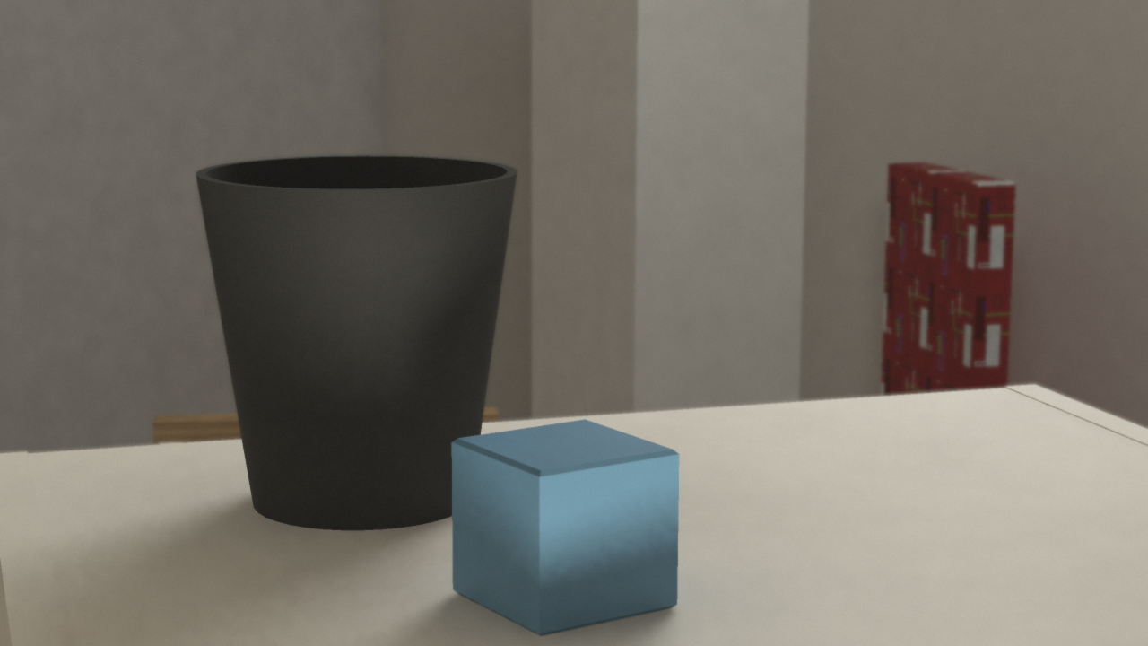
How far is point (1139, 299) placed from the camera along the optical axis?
12.002 feet

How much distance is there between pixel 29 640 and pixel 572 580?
12.8cm

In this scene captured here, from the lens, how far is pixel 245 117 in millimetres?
4364

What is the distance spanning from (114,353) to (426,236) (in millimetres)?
3704

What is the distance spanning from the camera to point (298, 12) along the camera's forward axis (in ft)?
14.609

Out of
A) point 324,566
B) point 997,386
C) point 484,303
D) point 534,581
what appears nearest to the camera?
point 534,581

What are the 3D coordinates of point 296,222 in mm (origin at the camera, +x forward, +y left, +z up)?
(549, 74, 27)

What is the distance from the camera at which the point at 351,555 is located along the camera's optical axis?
552 millimetres

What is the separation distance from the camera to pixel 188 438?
8.186 ft

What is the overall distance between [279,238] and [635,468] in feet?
0.408

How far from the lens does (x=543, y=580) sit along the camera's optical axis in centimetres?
48.5

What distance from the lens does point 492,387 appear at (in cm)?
461.1

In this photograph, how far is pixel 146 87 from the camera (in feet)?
13.581

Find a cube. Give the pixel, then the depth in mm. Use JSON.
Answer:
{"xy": [565, 525], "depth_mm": 486}

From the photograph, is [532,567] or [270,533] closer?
[532,567]

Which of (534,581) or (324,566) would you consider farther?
(324,566)

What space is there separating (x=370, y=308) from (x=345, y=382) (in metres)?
0.022

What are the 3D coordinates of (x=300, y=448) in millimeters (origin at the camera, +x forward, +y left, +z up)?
(571, 76, -35)
